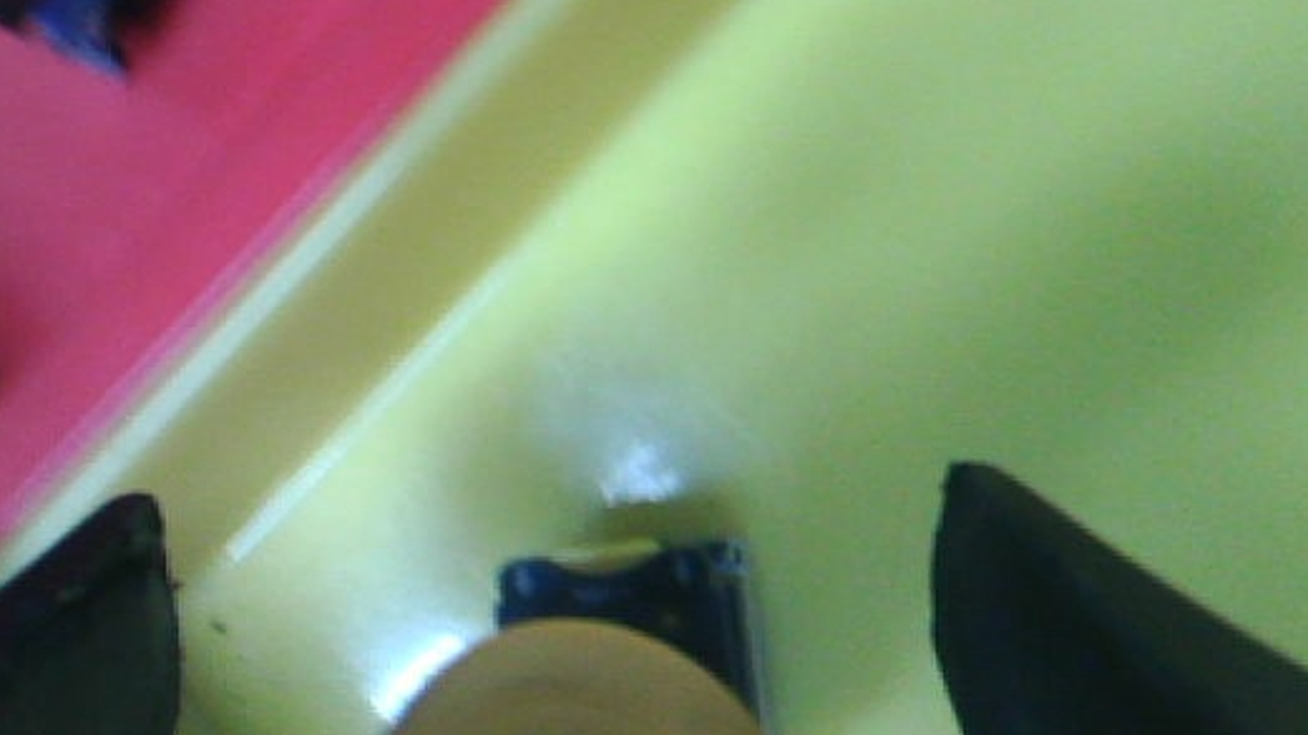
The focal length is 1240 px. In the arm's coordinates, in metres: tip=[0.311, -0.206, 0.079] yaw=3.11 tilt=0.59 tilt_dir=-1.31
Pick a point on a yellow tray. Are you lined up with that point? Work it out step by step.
Yellow tray: at (914, 134)
Spot straight below the gripper: (612, 562)
Gap right in the picture: about 0.040 m
Gap up in the picture: about 0.056 m
Picture right, in the arm's axes = (cos(yaw), sin(yaw)) = (cos(3.11), sin(3.11)) = (-1.000, 0.032)
Picture up, in the arm's axes = (-sin(yaw), cos(yaw)) = (-0.032, -1.000)
Move = gap right * picture right + gap up * picture up = 0.040 * (-1.000, 0.032) + 0.056 * (-0.032, -1.000) = (-0.042, -0.055) m
Goal = tip + move = (0.311, -0.206) + (-0.042, -0.055) = (0.269, -0.261) m
Distance to move = sqrt((-0.042)^2 + (-0.055)^2) = 0.069 m
Lined up (within 0.02 m)? 0.069 >= 0.02, so no
